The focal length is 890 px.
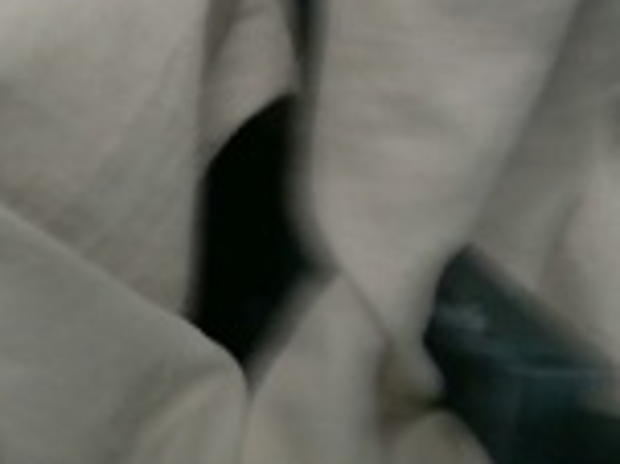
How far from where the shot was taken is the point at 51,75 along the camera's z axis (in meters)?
0.07

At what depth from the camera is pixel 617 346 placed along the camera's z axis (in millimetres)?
162

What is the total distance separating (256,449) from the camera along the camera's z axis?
0.240ft

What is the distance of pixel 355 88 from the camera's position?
0.08 metres

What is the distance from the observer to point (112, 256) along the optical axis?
0.07 m

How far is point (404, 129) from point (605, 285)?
0.312 feet

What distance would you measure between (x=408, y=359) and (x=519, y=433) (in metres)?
0.01

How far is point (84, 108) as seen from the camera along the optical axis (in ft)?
0.23

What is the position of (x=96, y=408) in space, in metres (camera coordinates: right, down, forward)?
(-0.017, 0.014, 0.069)

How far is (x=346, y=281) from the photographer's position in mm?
78

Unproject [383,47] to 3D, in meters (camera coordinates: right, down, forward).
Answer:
(0.006, -0.016, 0.081)

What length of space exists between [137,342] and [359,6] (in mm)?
35

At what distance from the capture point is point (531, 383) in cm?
7.3

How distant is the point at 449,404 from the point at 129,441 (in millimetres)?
27

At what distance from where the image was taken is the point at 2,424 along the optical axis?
0.07m

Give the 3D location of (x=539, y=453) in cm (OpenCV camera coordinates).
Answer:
(1.7, 1.7, 7.4)

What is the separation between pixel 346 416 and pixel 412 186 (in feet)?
0.07

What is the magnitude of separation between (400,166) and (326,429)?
0.02 m
